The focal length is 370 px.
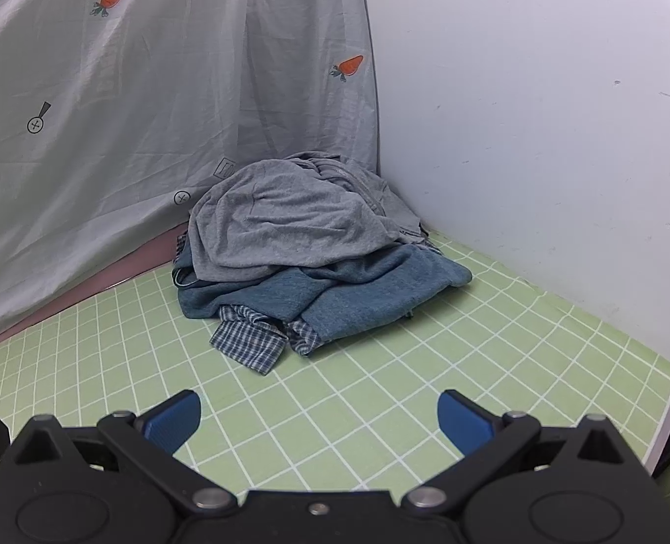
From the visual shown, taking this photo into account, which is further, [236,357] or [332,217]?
[332,217]

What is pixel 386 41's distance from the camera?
1.706 ft

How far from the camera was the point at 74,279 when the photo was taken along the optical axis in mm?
509

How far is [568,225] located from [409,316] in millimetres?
235

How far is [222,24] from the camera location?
1.544ft

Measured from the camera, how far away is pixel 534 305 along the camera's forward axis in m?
0.42

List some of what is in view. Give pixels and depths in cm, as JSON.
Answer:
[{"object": "checked cloth", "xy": [251, 339], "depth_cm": 39.2}, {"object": "white wall", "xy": [536, 132], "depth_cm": 37.9}, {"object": "blue garment", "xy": [364, 296], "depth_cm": 42.8}, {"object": "grey shirt", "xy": [284, 216], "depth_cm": 46.2}]

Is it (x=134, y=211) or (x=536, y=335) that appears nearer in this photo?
(x=536, y=335)

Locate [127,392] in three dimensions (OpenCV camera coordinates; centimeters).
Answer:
(-23.5, 13.3, 35.1)

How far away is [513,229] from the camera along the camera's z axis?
1.532ft

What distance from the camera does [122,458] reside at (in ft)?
0.20

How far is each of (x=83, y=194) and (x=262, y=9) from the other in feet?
1.42

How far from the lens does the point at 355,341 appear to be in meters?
0.40

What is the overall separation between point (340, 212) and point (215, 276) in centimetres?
17.9

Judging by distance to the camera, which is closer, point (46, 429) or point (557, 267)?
point (46, 429)

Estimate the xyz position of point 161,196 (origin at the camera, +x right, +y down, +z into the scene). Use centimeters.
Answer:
(-29.4, -13.4, 56.9)

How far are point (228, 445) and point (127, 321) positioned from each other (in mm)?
282

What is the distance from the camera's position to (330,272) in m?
0.43
